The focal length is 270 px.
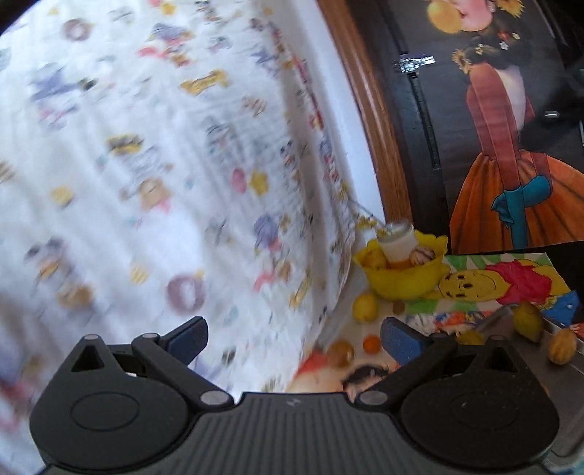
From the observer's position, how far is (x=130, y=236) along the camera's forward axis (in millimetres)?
187

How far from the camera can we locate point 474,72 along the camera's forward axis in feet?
1.836

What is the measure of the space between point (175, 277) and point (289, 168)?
20.8 centimetres

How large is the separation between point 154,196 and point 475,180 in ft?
2.888

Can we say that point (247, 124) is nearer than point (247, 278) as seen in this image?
No

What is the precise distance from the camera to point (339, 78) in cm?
59.2

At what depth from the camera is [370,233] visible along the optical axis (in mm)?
689

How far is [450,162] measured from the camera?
725 mm

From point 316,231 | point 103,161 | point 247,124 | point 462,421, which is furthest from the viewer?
point 316,231

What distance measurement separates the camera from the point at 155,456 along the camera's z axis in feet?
0.120

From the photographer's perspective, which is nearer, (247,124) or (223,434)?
(223,434)

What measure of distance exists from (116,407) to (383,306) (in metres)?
0.561

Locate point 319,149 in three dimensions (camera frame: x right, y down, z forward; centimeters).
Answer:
(4.7, -19.8, 49.3)

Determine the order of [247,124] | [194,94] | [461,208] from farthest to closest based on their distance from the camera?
1. [461,208]
2. [247,124]
3. [194,94]

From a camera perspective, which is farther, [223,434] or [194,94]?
[194,94]

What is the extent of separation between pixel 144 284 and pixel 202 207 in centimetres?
9.0

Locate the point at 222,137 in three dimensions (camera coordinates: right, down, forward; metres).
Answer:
(-0.078, -0.125, 0.267)

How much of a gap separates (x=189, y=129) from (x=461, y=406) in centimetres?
29.0

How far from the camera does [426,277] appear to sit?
0.498 meters

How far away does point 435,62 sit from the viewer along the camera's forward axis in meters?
0.606

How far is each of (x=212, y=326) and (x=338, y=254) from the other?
0.317 m

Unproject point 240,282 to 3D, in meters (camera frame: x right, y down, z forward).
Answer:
(-0.054, 0.029, 0.265)

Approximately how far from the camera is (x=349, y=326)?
52.7 cm
